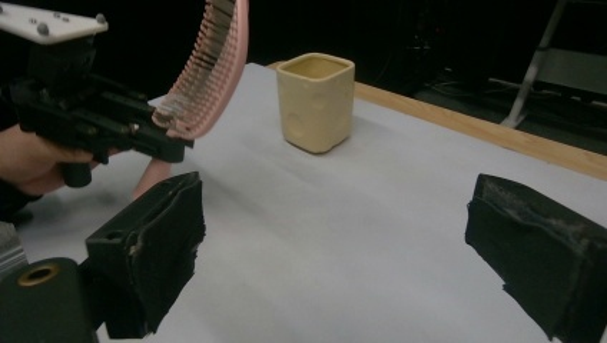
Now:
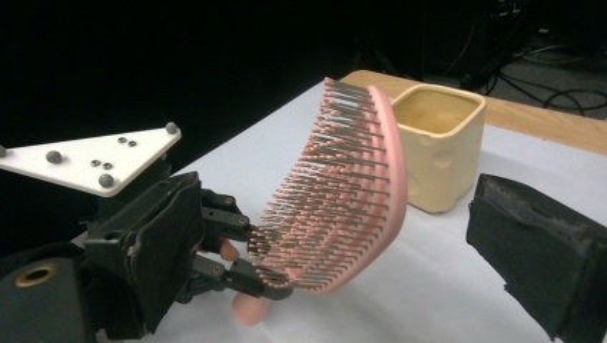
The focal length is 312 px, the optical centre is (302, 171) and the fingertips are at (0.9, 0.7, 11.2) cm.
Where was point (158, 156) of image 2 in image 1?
[86, 34]
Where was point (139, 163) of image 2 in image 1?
[70, 30]
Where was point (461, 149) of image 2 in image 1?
[332, 96]
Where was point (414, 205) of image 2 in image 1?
[301, 147]
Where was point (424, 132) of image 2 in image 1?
[304, 77]
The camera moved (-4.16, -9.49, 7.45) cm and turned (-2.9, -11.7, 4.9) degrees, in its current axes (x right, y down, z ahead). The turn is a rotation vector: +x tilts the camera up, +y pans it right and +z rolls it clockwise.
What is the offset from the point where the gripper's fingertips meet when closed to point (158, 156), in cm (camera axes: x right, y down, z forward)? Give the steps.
In image 1: (86, 34)
Lens distortion: small
Without the rotation = (86, 34) rotated by (2.9, 11.7, -4.9) degrees = (156, 46)
Shift in y = 46 - 156 = -110 px
Pixels from centre = 46 - 171 = -125 px
Depth = (focal length * move down - pixels from centre * move ahead) / shift = (312 * (-9.49) - (-125) * 7.45) / (-110) = (-2960.88 - (-931.25)) / (-110) = -2029.63 / (-110) = 18.5 cm
Right of the camera = (x - centre x) * depth / focal length = (158 - 302) * 18.5 / 312 = -8.5 cm
Down from the camera = (y - centre y) * depth / focal length = (156 - 171) * 18.5 / 312 = -0.9 cm
Offset = (right, down, depth) - fingertips = (-8.5, -0.9, 18.5) - (0.9, 0.7, 11.2) = (-9.4, -1.6, 7.3) cm
Between the fingers? no
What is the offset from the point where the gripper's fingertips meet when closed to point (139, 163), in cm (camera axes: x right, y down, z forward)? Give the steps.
In image 1: (70, 30)
Lens distortion: small
Without the rotation = (70, 30) rotated by (2.9, 11.7, -4.9) degrees = (143, 45)
Shift in y = 45 - 163 = -118 px
Pixels from centre = 45 - 171 = -126 px
Depth = (focal length * move down - pixels from centre * move ahead) / shift = (312 * (-9.49) - (-126) * 7.45) / (-118) = (-2960.88 - (-938.7)) / (-118) = -2022.18 / (-118) = 17.1 cm
Right of the camera = (x - centre x) * depth / focal length = (139 - 302) * 17.1 / 312 = -8.9 cm
Down from the camera = (y - centre y) * depth / focal length = (163 - 171) * 17.1 / 312 = -0.4 cm
Offset = (right, down, depth) - fingertips = (-8.9, -0.4, 17.1) - (0.9, 0.7, 11.2) = (-9.8, -1.1, 5.9) cm
Between the fingers? no
